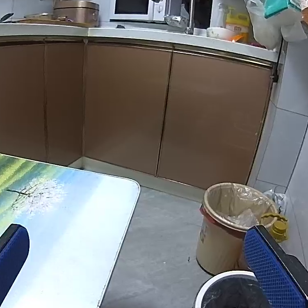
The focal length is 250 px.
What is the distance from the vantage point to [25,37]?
77.7 centimetres

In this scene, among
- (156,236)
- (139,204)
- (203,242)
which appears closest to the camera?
(203,242)

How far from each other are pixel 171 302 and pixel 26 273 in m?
0.608

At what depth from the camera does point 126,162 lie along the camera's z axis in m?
1.340

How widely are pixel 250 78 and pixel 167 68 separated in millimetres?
367

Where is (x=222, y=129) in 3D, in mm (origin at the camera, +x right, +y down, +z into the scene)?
(308, -110, 1106)

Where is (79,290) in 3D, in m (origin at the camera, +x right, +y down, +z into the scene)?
(-0.091, 0.173, 0.278)

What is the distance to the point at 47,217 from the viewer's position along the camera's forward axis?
0.395 m

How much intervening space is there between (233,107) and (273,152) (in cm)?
27.4

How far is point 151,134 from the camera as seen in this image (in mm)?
1232

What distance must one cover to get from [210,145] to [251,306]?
2.432 ft

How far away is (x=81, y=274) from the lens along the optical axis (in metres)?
0.301

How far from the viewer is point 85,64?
1.203 metres

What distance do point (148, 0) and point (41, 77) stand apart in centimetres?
97.1

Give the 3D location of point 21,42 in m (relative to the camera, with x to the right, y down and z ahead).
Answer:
(-0.476, -0.412, 0.766)

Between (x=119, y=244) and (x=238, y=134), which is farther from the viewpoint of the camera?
(x=238, y=134)

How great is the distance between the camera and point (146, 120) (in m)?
1.210

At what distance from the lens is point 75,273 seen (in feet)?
0.985

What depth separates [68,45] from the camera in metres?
1.039

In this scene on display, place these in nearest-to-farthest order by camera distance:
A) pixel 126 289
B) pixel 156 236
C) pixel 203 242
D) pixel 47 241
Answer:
pixel 47 241 → pixel 126 289 → pixel 203 242 → pixel 156 236

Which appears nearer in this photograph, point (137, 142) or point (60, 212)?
point (60, 212)

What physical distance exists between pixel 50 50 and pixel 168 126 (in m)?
0.636

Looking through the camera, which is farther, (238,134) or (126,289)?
(238,134)
